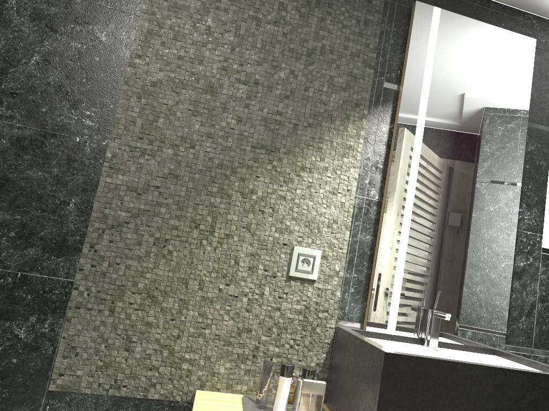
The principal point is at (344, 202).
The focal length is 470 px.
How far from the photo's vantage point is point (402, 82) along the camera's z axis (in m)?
2.21

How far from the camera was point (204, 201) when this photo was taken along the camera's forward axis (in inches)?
76.6

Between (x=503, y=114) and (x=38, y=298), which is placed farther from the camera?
(x=503, y=114)

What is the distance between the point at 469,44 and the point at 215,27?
1.21 meters

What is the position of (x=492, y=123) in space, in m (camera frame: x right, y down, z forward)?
(0.72, -0.39, 2.30)

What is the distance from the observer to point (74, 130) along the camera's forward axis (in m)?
1.86

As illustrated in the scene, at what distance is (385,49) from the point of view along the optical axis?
225cm

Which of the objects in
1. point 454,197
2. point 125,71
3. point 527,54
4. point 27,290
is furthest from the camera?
point 527,54

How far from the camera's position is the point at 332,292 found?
2.03 meters

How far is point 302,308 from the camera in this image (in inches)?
78.5

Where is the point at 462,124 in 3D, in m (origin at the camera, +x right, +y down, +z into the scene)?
(0.57, -0.37, 2.25)

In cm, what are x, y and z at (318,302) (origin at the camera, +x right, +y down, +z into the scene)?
(-11, 43, 201)

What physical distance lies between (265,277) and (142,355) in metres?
0.55

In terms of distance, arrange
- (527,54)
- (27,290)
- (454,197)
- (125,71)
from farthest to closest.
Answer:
(527,54)
(454,197)
(125,71)
(27,290)

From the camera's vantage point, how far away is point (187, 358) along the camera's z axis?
186 centimetres

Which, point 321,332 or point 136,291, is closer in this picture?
point 136,291

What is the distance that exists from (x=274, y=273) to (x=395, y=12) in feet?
4.53

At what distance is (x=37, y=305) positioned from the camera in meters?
1.75

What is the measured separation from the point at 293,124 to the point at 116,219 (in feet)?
2.72

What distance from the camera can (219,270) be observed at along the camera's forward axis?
1928 mm

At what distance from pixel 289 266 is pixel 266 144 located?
0.54 m

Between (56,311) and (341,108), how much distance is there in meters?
1.42

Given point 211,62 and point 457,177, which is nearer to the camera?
point 211,62
